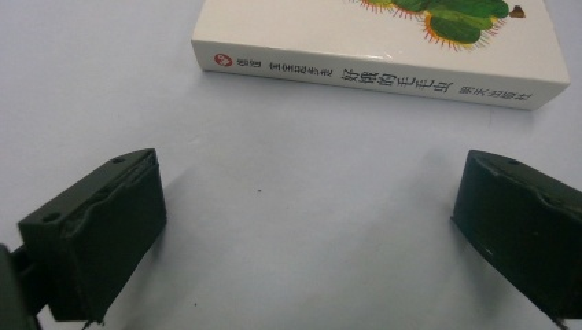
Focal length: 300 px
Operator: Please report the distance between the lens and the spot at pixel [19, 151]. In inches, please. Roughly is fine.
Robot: 4
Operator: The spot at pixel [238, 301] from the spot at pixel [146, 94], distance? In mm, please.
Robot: 83
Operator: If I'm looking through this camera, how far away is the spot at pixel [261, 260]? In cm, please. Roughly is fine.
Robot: 9
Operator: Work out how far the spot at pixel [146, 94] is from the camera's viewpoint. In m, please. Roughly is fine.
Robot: 0.11
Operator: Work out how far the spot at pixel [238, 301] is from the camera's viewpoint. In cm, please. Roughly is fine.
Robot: 9
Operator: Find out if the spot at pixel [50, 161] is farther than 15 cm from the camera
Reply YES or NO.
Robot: NO
